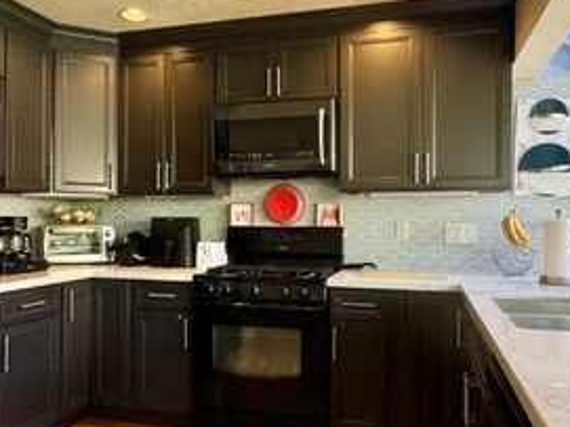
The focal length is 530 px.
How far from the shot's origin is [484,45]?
287 cm

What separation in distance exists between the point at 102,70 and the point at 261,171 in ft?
4.07

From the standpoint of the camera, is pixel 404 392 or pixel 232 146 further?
pixel 232 146

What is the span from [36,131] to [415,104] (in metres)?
2.17

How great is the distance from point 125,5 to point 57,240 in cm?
146

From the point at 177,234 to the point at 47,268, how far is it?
783 mm

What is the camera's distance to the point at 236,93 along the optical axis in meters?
3.16

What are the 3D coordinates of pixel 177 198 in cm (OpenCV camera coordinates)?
(-73, -9, 353)

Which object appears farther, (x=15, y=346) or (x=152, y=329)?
(x=152, y=329)

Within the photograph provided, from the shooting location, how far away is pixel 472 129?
2.91 m

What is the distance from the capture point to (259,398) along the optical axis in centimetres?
276

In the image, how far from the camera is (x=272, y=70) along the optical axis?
10.2ft

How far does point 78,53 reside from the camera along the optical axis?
10.7 feet

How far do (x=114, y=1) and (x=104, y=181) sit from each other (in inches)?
42.7

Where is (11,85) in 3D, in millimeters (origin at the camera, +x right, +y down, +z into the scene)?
(-1517, -704, 2863)

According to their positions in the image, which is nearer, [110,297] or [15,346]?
[15,346]

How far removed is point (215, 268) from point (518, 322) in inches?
65.9

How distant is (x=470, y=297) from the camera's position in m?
2.17

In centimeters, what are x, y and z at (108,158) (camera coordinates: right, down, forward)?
(-114, -35, 334)

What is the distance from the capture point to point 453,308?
8.52 ft

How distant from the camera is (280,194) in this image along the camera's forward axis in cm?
334
